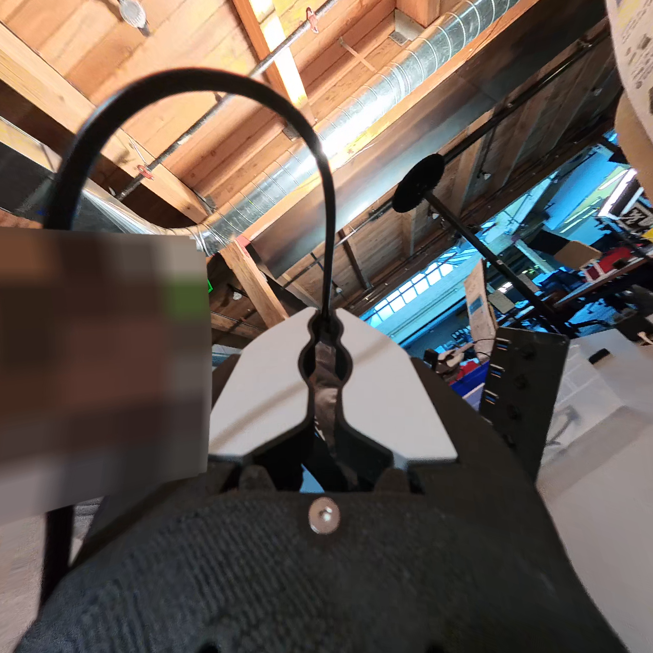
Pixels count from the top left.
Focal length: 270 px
the spot at x=397, y=20 distance from viewpoint ... 2.39 meters
the hub located at x=519, y=392 vs the spot at x=425, y=24 nearer ... the hub located at x=519, y=392
farther object (the spot at x=119, y=38 | the spot at x=650, y=39) ... the spot at x=119, y=38
true distance the hub located at x=519, y=392 to the spot at x=119, y=38 ... 2.70 meters
